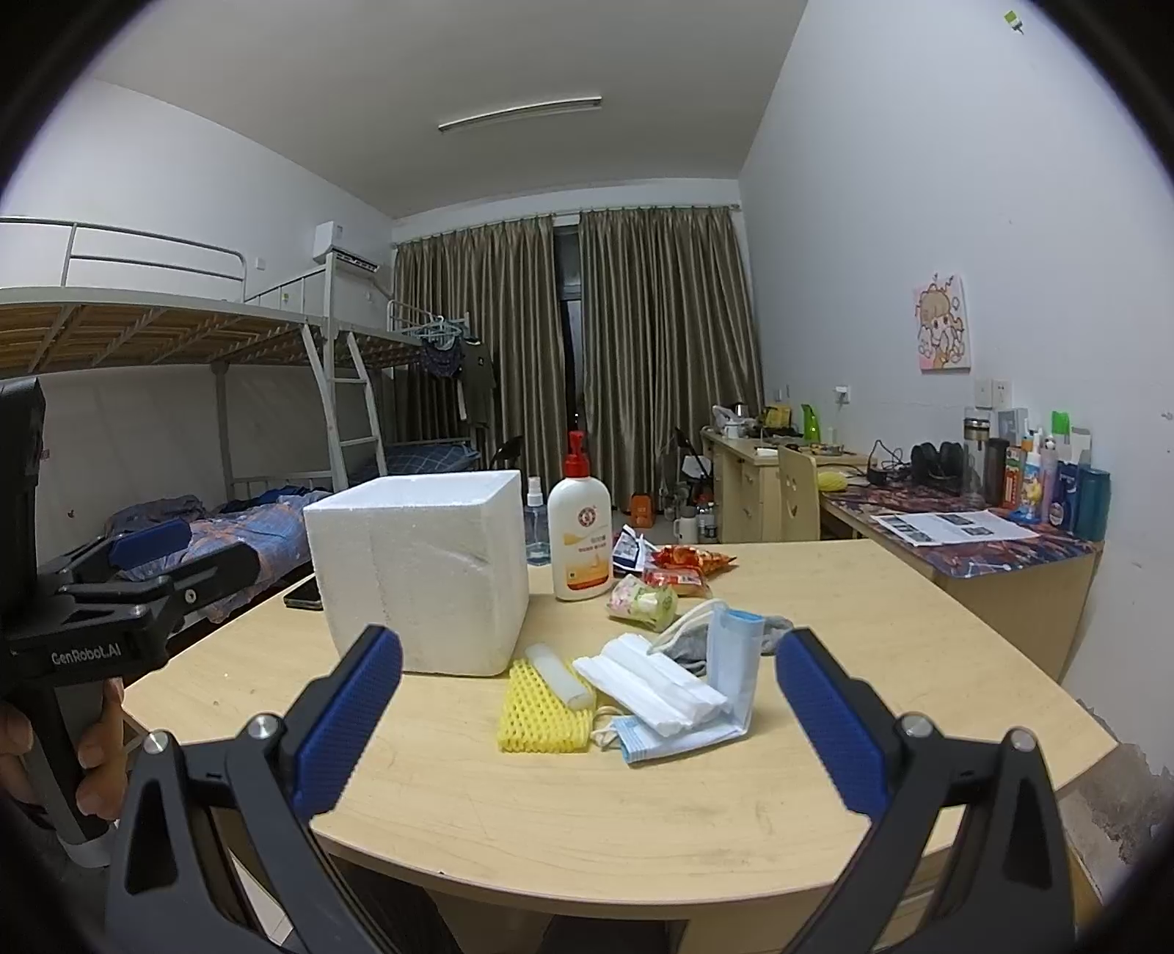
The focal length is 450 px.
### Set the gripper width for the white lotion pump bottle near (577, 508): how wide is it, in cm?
7.4 cm

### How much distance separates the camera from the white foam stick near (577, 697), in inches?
12.1 in

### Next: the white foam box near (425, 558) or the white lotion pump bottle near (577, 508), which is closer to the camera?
The white foam box

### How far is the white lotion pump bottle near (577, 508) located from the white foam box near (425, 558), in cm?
20.3 cm

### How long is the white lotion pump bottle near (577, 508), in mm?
197 mm

